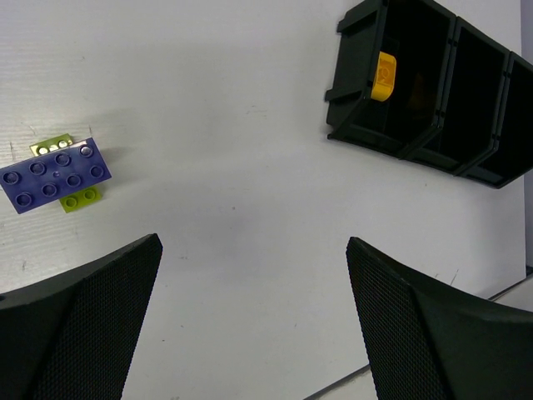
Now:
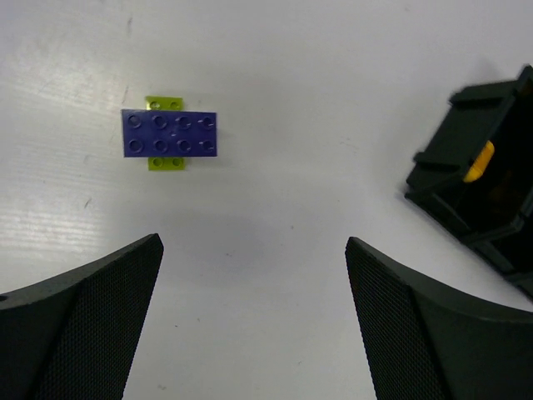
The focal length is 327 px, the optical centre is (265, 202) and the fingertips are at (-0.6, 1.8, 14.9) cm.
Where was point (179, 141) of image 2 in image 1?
[66, 178]
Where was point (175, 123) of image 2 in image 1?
[55, 163]
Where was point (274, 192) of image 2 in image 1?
[201, 184]
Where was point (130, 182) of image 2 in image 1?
[57, 231]
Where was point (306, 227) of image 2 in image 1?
[246, 203]
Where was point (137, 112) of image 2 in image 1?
[12, 167]
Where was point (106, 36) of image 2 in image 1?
out of view
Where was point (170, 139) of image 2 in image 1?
[56, 180]
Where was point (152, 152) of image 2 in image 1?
[45, 199]
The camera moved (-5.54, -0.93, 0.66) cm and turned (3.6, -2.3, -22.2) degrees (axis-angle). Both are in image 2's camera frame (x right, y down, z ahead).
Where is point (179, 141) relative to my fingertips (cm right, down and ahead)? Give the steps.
Same point in image 1: (66, 178)
Lens distortion: small
With the camera's turn undone = (66, 178) rotated by (-3.6, 2.3, 22.2) degrees = (104, 130)
Parallax in x = 104 − 179 = -75 px
Pixels from centre = 104 − 265 = -161 px
Depth = (focal length × move right − pixels from centre × move ahead) / parallax = (327 × (-5.54) − (-161) × 0.66) / (-75) = (-1811.58 − (-106.26)) / (-75) = -1705.32 / (-75) = 22.7 cm
Right of the camera = (x − centre x) × depth / focal length = (179 − 265) × 22.7 / 327 = -6.0 cm
Down from the camera = (y − centre y) × depth / focal length = (141 − 202) × 22.7 / 327 = -4.2 cm
Offset = (right, down, depth) − fingertips = (-6.0, -4.2, 22.7) − (-0.6, 1.8, 14.9) = (-5.4, -6.0, 7.8) cm
Between the fingers? no
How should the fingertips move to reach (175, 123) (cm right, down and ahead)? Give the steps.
Same point in image 1: (55, 163)
Lens distortion: small
With the camera's turn undone = (55, 163) rotated by (-3.6, 2.3, 22.2) degrees = (100, 113)
Parallax in x = 100 − 175 = -75 px
Pixels from centre = 100 − 265 = -165 px
Depth = (focal length × move right − pixels from centre × move ahead) / parallax = (327 × (-5.54) − (-165) × 0.66) / (-75) = (-1811.58 − (-108.9)) / (-75) = -1702.68 / (-75) = 22.7 cm
Right of the camera = (x − centre x) × depth / focal length = (175 − 265) × 22.7 / 327 = -6.2 cm
Down from the camera = (y − centre y) × depth / focal length = (123 − 202) × 22.7 / 327 = -5.5 cm
Offset = (right, down, depth) − fingertips = (-6.2, -5.5, 22.7) − (-0.6, 1.8, 14.9) = (-5.6, -7.3, 7.8) cm
Between the fingers? no
